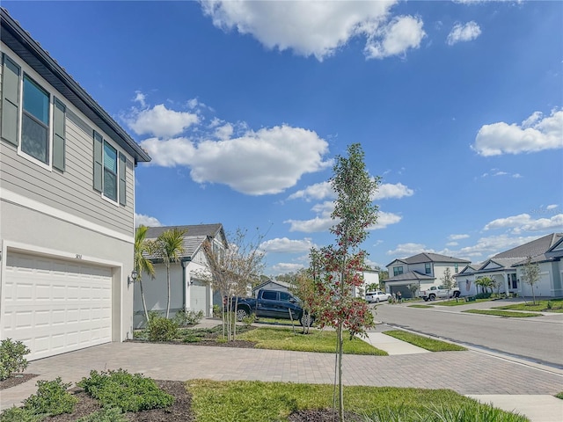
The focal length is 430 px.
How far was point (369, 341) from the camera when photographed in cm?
1457

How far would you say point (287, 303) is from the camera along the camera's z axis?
22297 millimetres

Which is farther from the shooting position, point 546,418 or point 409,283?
point 409,283

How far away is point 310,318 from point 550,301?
797 inches

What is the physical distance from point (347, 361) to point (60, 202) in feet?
25.4

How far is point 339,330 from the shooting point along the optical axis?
18.7 ft

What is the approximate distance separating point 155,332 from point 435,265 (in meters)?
63.7

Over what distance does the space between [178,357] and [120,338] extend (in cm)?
372

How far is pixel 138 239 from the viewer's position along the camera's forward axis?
59.9 feet

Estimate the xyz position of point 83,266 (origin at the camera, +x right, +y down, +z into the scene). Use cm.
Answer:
(-526, 148, 1152)

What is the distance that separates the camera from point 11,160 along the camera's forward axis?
839cm

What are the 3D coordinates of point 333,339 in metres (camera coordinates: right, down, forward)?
(1.80, 4.43, 14.93)

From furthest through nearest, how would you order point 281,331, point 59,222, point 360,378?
point 281,331
point 59,222
point 360,378

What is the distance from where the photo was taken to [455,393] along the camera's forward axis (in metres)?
6.81

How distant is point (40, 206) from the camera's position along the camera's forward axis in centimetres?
936

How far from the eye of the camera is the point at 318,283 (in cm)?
595

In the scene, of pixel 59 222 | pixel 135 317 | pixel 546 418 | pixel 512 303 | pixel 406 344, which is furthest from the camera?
pixel 512 303

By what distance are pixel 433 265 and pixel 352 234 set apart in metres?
68.8

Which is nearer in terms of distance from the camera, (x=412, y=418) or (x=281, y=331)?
(x=412, y=418)

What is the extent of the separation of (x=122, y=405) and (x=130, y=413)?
14 centimetres

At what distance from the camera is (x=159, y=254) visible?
20.9 meters

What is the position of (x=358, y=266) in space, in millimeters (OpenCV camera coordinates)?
(1033, 749, 5828)

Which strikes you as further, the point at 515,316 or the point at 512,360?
the point at 515,316
